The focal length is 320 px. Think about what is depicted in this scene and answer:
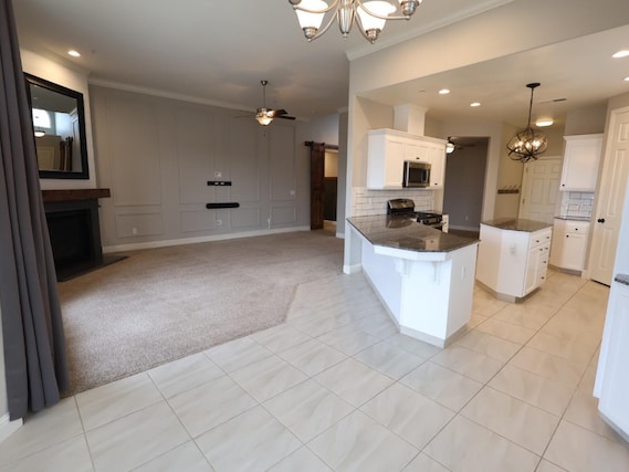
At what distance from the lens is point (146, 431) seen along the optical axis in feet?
5.91

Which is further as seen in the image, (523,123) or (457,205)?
(457,205)

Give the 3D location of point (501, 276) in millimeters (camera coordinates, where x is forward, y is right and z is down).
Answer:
(3907, 2260, 496)

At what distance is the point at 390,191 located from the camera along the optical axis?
5247 millimetres

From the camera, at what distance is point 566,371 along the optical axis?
2444mm

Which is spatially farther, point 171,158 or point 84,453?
point 171,158

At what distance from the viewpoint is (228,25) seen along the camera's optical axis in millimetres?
3561

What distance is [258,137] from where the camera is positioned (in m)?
7.78

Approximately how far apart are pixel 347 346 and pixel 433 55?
10.3 feet

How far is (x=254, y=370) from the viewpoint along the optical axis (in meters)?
2.40

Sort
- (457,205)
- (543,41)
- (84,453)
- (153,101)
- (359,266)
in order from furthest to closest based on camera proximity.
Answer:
(457,205) → (153,101) → (359,266) → (543,41) → (84,453)

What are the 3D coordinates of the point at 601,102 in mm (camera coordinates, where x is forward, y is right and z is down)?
(4915, 4358, -2028)

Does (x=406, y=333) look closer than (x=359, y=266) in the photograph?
Yes

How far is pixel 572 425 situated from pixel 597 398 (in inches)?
15.4

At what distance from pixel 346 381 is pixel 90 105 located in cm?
617

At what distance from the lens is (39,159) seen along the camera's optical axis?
4.22 metres

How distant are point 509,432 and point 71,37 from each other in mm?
5812

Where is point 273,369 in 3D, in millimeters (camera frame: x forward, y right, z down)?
(2410, -309, 1009)

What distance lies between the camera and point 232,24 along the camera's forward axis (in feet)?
11.6

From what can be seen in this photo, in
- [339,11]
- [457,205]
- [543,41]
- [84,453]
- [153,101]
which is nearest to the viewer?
[84,453]

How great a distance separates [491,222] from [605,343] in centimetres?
256

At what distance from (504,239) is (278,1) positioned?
3579 millimetres

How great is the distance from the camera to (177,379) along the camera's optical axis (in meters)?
2.28
